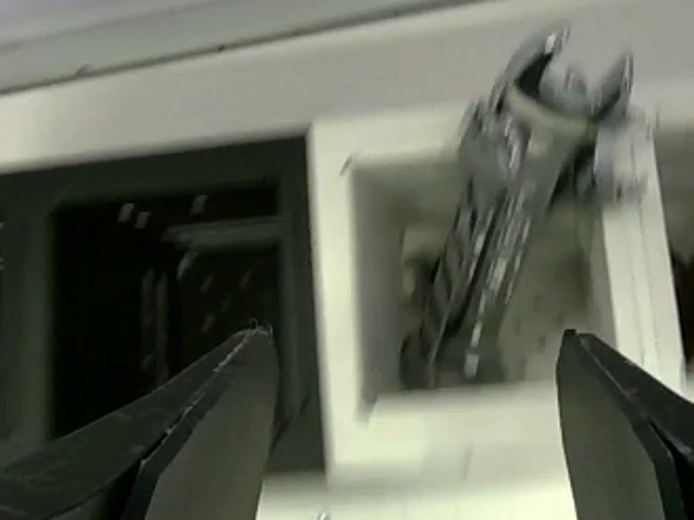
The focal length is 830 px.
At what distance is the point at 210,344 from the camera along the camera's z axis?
36.5 centimetres

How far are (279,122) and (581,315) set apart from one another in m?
0.171

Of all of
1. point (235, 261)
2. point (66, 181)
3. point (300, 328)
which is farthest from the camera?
point (235, 261)

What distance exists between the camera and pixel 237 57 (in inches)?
16.28

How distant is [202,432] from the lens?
10.6cm

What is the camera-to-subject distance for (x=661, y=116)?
234 mm

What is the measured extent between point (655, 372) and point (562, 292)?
0.364ft

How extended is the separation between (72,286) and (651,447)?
22.6cm

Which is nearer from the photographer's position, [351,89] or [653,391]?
[653,391]

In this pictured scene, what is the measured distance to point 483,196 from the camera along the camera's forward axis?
0.244m

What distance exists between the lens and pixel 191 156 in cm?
26.5

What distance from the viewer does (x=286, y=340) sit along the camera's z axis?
250 mm

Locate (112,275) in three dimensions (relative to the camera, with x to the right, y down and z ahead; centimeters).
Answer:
(-8.3, 0.5, 30.1)

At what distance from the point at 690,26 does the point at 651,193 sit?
183 millimetres

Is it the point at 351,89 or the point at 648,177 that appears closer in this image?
the point at 648,177

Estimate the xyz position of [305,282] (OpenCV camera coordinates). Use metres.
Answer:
(-0.012, 0.006, 0.251)

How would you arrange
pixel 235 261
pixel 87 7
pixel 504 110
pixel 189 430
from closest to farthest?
pixel 189 430 → pixel 504 110 → pixel 235 261 → pixel 87 7

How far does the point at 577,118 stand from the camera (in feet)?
0.700

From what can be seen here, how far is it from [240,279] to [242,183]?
0.110 meters

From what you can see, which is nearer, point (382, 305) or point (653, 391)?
point (653, 391)

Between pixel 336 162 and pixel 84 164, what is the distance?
3.25 inches

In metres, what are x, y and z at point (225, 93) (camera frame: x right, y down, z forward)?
(-0.059, -0.082, 0.411)

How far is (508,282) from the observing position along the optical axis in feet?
0.899
